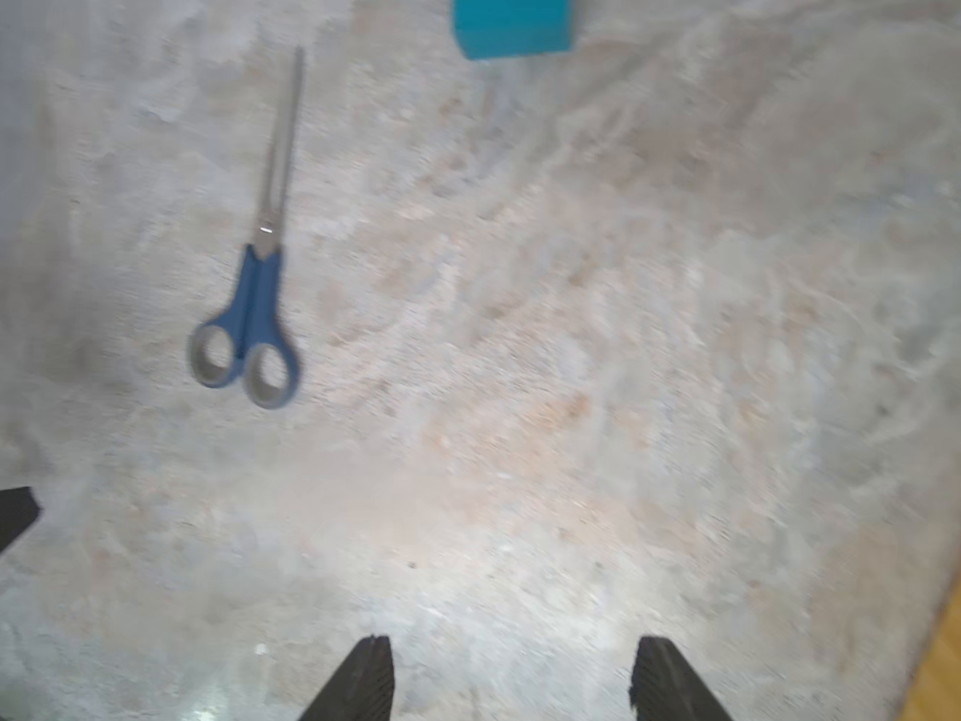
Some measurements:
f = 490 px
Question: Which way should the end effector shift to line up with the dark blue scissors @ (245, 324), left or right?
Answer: left

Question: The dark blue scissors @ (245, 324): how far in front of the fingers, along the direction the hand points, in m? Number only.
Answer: 0.197

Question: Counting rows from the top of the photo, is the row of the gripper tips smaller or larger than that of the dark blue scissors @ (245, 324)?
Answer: larger

